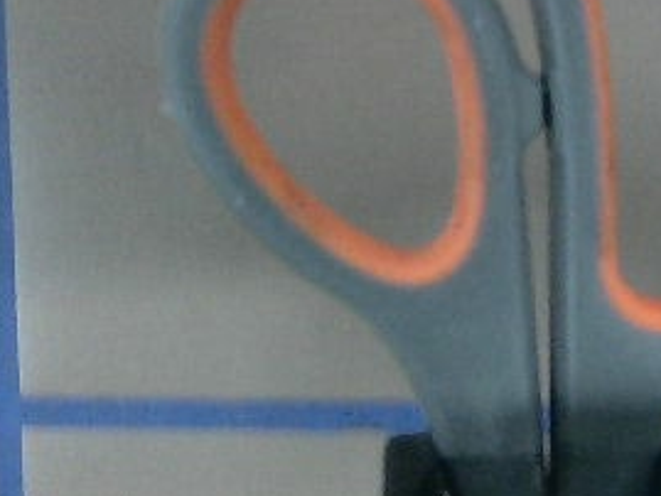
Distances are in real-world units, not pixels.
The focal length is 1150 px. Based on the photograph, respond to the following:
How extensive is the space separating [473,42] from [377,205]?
0.187 meters

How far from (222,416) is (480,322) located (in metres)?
0.202

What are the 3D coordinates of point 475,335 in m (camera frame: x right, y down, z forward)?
(0.018, 0.011, 0.140)

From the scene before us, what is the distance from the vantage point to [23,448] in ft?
1.129

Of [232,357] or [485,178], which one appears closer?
[485,178]

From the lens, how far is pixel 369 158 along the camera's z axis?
31.8 centimetres

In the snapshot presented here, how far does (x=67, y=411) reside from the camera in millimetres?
340

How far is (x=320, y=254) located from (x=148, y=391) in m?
0.204

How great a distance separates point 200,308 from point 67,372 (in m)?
0.043

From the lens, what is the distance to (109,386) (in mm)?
337

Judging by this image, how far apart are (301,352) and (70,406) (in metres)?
0.069

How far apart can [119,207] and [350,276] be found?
7.84 inches

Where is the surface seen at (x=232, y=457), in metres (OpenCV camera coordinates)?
(-0.027, 0.060, 0.333)

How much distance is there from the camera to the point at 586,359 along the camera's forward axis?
13.8cm

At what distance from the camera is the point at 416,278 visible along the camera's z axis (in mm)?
139

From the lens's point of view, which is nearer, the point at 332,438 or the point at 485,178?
the point at 485,178

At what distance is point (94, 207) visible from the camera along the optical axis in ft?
1.086

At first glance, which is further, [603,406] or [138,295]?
[138,295]

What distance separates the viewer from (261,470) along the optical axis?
0.332 meters

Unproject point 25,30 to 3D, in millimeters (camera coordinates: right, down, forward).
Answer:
(-83, -60, 329)

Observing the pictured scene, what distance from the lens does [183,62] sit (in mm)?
144
